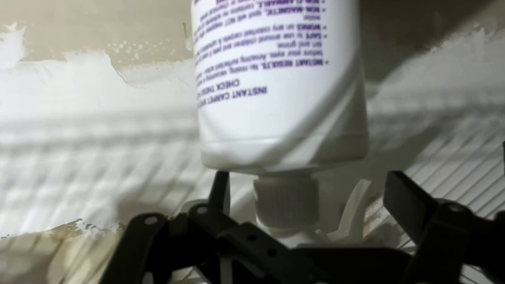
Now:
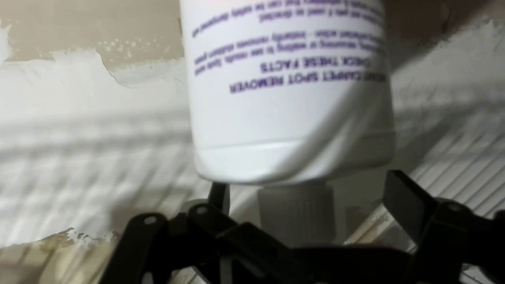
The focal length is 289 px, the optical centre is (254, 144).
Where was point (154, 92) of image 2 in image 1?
[159, 92]
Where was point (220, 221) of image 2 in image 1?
on the gripper
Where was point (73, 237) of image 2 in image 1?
[81, 228]
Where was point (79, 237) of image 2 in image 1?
[87, 228]
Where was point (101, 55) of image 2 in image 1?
[110, 57]
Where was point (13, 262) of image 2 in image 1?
[24, 250]
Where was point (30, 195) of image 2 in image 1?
[42, 187]
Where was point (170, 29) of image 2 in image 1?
[176, 32]
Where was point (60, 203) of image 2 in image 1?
[70, 195]
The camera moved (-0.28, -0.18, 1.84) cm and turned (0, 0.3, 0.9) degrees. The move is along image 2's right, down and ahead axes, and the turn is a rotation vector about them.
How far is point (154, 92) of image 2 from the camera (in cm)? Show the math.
In image 1: (159, 92)
Lens distortion: small
With the camera's turn undone = (159, 92) rotated by (0, -0.3, -0.9) degrees = (157, 93)
Parallax in x = 157 - 154 = 3 px, too small to triangulate
Depth ≈ 34.1 cm
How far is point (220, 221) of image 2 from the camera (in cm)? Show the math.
In image 1: it moves with the camera, so can't triangulate
Depth ≈ 10.7 cm
